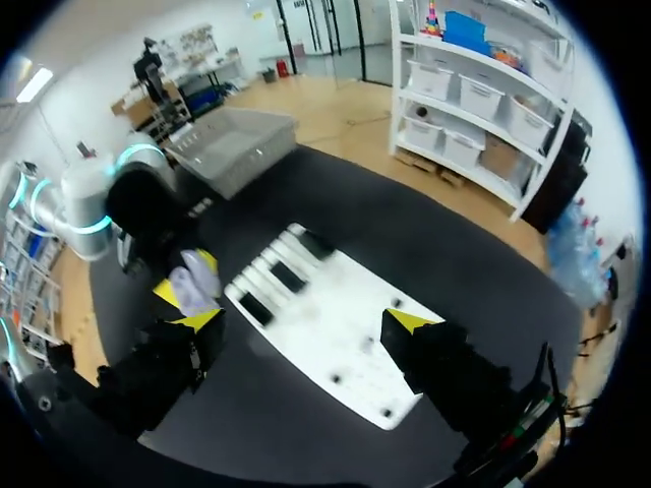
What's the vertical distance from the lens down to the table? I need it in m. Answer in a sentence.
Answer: It's 0.278 metres up.
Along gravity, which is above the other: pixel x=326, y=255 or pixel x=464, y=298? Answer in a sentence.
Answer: Pixel x=326, y=255 is higher.
